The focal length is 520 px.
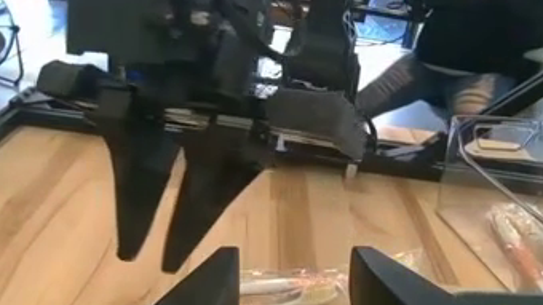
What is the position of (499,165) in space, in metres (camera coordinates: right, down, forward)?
(0.297, 0.017, 0.683)

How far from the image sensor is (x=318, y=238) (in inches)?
19.77

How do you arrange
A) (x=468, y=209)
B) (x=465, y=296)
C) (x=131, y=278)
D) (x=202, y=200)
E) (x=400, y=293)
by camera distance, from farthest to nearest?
1. (x=468, y=209)
2. (x=131, y=278)
3. (x=465, y=296)
4. (x=202, y=200)
5. (x=400, y=293)

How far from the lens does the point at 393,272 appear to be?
0.09 metres

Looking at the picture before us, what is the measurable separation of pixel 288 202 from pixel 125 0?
1.243ft

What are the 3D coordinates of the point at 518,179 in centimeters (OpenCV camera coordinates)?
(31.7, 3.6, 67.3)

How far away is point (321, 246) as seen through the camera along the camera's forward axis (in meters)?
0.49

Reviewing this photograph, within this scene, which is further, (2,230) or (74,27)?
(2,230)

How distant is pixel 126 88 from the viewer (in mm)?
274

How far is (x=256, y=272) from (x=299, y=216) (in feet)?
0.36

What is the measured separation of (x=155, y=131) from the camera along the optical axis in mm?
284

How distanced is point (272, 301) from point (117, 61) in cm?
26.0

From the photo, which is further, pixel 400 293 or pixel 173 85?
pixel 173 85

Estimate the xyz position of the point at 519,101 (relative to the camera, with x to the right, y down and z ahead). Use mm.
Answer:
(294, -60, 623)

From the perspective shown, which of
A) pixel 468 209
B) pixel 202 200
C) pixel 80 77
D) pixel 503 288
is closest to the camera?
pixel 202 200

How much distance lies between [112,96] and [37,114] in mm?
419

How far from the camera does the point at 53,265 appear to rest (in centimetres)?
40.4

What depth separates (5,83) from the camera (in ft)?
10.31

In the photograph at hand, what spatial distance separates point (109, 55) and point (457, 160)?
53.7cm

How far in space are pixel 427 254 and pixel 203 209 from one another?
31.5cm

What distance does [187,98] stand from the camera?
0.854ft

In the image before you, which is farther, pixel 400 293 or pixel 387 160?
pixel 387 160

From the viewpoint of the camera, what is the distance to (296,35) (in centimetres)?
58.0
